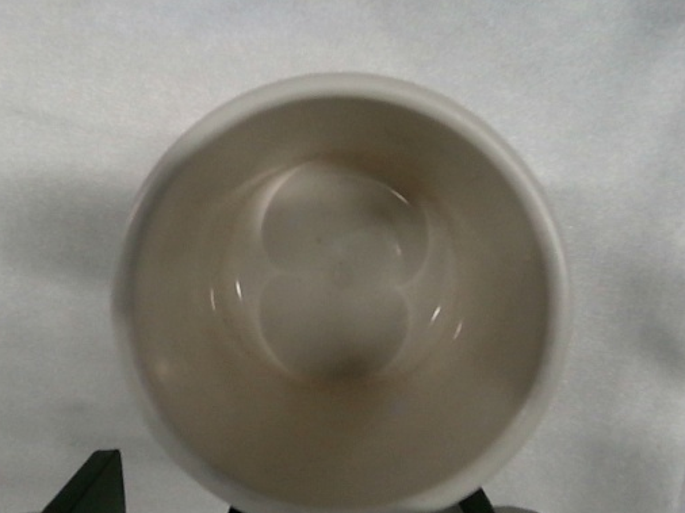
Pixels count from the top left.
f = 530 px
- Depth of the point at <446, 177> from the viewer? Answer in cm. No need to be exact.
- 17 cm
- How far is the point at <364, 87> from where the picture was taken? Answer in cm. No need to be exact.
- 18 cm
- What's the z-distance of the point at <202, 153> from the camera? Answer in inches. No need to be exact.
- 6 in
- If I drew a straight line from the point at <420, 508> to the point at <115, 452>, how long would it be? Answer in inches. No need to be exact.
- 3 in
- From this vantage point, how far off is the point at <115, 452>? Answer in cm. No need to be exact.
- 14 cm
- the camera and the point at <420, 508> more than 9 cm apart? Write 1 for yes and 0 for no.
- 1
